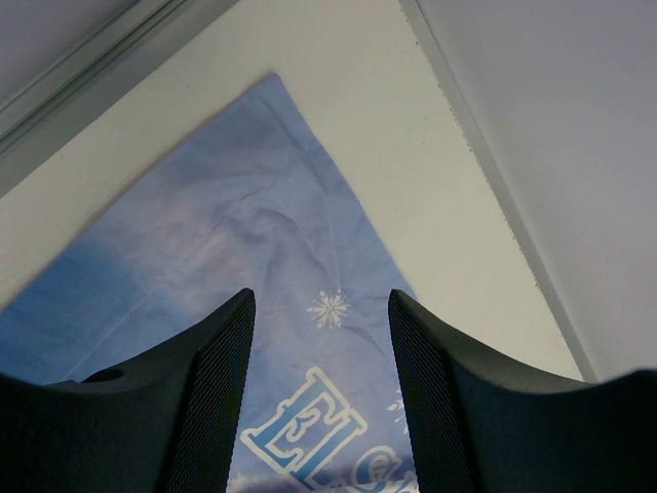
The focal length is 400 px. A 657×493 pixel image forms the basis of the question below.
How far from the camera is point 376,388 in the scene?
1.139ft

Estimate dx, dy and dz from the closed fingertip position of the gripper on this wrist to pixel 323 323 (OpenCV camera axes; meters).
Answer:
(-0.001, 0.038, 0.155)

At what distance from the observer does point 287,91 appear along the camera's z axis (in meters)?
0.253

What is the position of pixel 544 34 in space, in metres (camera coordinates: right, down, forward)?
(0.123, -0.122, 0.227)

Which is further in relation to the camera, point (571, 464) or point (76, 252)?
point (76, 252)

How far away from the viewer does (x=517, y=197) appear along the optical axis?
1.191ft

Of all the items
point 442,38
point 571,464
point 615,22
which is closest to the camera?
point 571,464

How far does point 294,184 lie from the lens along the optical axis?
268 millimetres

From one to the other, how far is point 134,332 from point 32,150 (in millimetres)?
113

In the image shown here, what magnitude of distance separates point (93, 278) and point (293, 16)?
7.65 inches

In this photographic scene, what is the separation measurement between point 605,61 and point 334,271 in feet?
0.670

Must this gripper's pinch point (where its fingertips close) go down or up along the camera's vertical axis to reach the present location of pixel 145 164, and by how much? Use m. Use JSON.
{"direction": "up", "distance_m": 0.065}

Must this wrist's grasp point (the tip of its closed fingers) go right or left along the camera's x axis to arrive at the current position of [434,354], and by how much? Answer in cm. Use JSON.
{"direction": "right", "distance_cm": 2.7}

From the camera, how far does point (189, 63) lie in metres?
0.224

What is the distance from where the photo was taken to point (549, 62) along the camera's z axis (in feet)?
0.778

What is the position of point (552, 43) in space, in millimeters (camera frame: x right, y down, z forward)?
(127, -117, 228)

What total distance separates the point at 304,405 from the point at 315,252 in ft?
0.405

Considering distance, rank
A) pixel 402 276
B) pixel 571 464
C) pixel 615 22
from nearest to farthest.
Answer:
pixel 571 464
pixel 615 22
pixel 402 276

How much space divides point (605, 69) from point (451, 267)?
186 mm

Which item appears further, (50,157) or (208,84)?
(208,84)

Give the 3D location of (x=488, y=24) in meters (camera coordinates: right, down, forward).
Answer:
(0.100, -0.141, 0.251)

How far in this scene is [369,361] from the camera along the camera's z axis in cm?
33.5

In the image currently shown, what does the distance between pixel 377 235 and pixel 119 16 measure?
209mm

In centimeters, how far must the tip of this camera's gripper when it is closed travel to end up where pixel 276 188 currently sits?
13.2

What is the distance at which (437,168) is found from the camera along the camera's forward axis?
324mm

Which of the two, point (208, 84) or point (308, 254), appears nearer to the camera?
point (208, 84)

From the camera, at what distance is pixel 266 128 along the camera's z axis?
25.2cm
